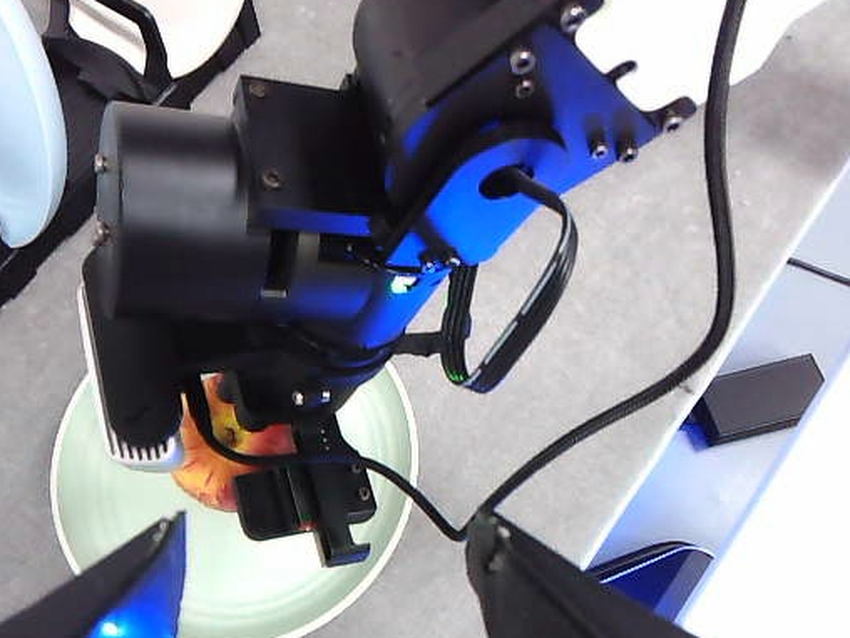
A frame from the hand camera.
Find the offset of the plate at (256, 596) from the fingertip point, expressed in the gripper frame.
[A] right: 39 mm, then down: 178 mm, then forward: 224 mm [B] left: 39 mm, then down: 178 mm, then forward: 224 mm [C] right: 39 mm, then up: 178 mm, then forward: 224 mm [D] left: 39 mm, then up: 178 mm, then forward: 224 mm
[B] left: 39 mm, then down: 178 mm, then forward: 224 mm
Is the apple at a distance of less than 190 mm from the tips of the gripper fingers?
[A] Yes [B] No
[B] No
